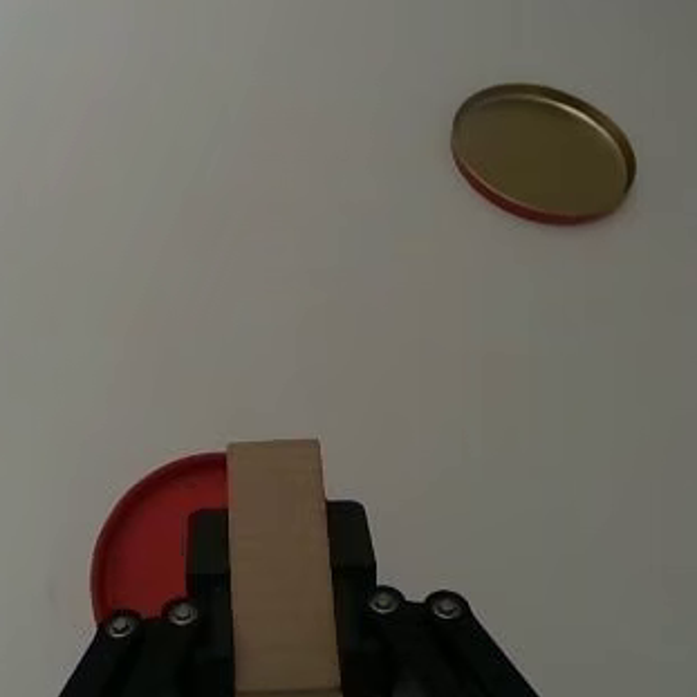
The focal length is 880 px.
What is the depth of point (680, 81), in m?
0.354
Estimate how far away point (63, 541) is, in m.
0.244
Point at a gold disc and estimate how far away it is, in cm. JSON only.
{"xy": [543, 153], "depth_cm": 32.4}
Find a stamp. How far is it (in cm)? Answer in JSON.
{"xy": [279, 563], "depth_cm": 16.7}
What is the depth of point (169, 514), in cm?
23.8
